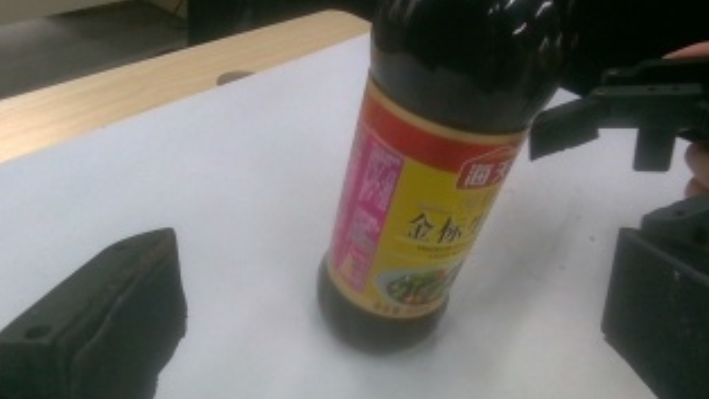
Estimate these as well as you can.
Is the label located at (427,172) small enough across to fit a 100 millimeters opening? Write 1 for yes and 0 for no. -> 1
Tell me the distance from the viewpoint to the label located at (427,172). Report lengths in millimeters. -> 164 millimeters
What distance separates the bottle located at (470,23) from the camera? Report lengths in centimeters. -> 13.4 centimeters
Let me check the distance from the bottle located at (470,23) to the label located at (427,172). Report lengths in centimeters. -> 4.9 centimeters
